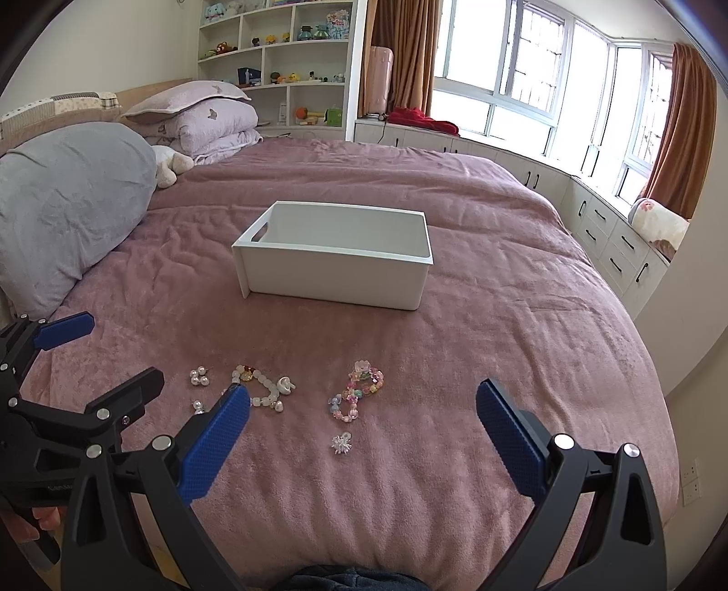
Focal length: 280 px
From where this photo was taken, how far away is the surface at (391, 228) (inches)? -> Around 20 inches.
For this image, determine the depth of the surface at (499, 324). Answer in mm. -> Around 418 millimetres.
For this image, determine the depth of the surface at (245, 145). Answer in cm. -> Around 127 centimetres.
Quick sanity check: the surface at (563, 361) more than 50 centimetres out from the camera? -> No.
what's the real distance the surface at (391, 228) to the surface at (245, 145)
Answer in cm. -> Around 127 centimetres.
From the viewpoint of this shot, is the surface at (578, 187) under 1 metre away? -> No.
